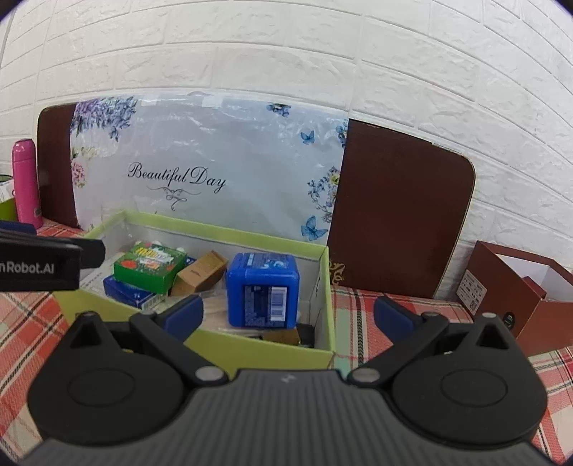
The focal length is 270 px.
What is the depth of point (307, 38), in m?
0.299
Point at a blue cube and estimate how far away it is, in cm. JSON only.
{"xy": [263, 290], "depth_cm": 20.4}
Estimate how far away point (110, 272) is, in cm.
26.7
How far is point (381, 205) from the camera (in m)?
0.357
